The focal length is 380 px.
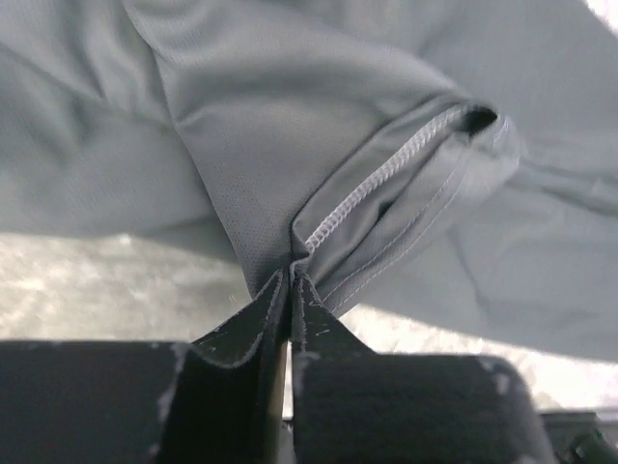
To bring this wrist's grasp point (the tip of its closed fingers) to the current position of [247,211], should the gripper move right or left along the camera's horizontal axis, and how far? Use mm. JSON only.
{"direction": "left", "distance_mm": 19}

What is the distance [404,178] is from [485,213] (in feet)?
0.30

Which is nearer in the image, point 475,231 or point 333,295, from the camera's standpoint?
point 333,295

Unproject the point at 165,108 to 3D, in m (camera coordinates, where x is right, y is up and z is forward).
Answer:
(-0.054, 0.048, 0.144)

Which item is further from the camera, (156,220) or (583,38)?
(583,38)

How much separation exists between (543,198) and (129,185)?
0.24 metres

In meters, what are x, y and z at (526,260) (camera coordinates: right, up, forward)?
(0.158, -0.019, 0.271)

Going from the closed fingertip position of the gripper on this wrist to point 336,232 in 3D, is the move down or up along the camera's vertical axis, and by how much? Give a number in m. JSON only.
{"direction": "up", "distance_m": 0.019}

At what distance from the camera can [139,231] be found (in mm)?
159

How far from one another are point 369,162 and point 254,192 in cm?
5.3

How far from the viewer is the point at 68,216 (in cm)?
14.1

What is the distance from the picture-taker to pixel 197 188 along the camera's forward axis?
0.528 ft

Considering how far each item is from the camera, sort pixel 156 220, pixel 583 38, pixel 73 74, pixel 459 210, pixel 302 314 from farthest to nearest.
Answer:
pixel 583 38, pixel 459 210, pixel 156 220, pixel 73 74, pixel 302 314

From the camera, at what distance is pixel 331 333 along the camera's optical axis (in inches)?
3.38

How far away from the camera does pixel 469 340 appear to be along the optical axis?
287mm

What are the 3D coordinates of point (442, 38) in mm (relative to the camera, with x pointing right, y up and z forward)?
(65, 95, 181)

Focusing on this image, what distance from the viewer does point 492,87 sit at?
202 mm

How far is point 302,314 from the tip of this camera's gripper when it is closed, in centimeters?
5.2

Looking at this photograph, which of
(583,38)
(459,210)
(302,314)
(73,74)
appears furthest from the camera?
(583,38)

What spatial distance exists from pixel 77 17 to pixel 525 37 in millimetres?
209

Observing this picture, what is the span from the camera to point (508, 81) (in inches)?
8.06

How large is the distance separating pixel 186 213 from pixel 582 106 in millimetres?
244

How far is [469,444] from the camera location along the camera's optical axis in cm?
2.9

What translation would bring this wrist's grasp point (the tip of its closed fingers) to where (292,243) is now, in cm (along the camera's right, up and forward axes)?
(-0.1, 1.4, 1.2)

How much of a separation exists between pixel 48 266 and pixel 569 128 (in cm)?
29.4

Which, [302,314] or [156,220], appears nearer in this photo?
[302,314]

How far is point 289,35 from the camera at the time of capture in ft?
0.46
